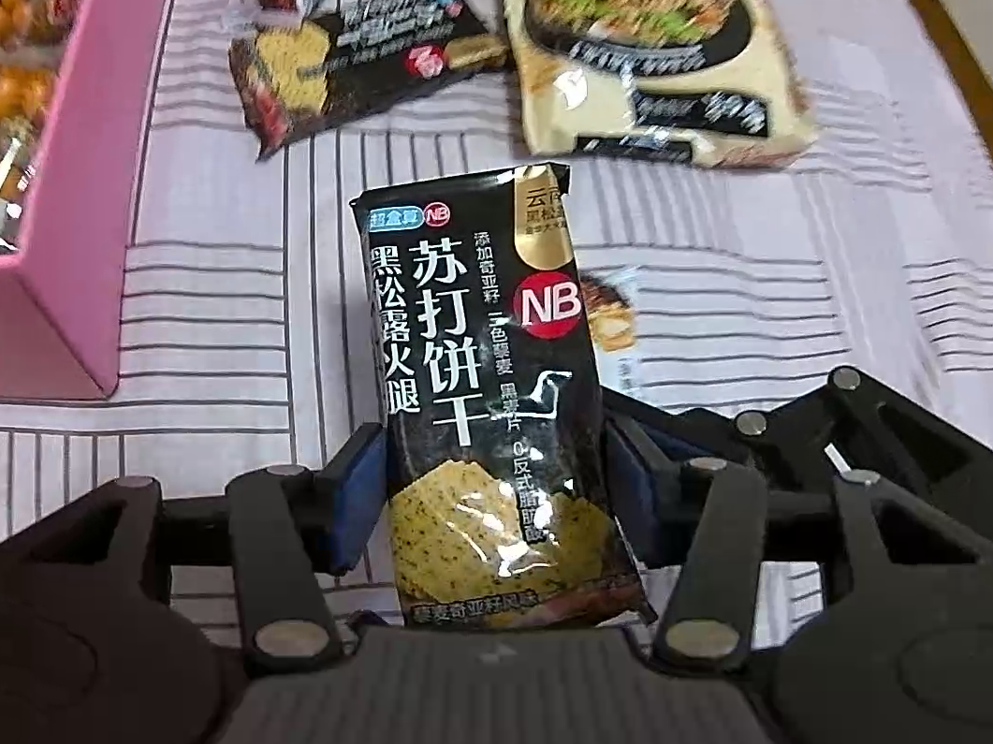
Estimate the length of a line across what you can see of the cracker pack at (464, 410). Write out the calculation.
True size ≈ 4.4 cm
Opposite edges: (387, 424), (600, 386)
Size in pixels = √((600 - 387)² + (424 - 386)²) = 216 px
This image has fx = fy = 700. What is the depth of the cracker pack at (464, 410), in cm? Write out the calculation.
Depth = focal length · true size / size in pixels = 700 · 4.4 / 216 = 14.3 cm
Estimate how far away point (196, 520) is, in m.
0.085
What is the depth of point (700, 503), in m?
0.099
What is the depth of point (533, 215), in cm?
15.3
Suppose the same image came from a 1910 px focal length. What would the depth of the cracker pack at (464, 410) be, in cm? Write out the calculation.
Depth = focal length · true size / size in pixels = 1910 · 4.4 / 216 = 38.9 cm
